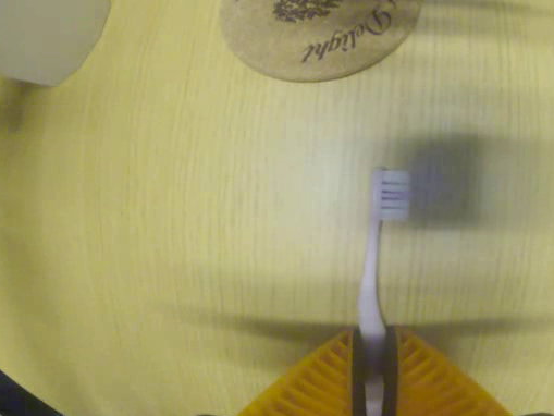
So how far away from us is the toothbrush near (372,303) in this picture?
About 13 centimeters from the camera.
How far is the spot at (453,29) away from the coaster near (321,4)?
Around 5 centimeters.
Is the coaster near (321,4) less than 30 centimeters from the camera?
yes
Calculate the distance from the toothbrush near (372,303) to the spot at (267,183).
It's about 6 centimeters.
Which one is farther, camera-wise: the spot at (454,168) or the spot at (230,288)?
The spot at (230,288) sits farther back.
What is the direct line distance between the spot at (454,168) and the spot at (164,205)?
The distance is about 11 centimeters.
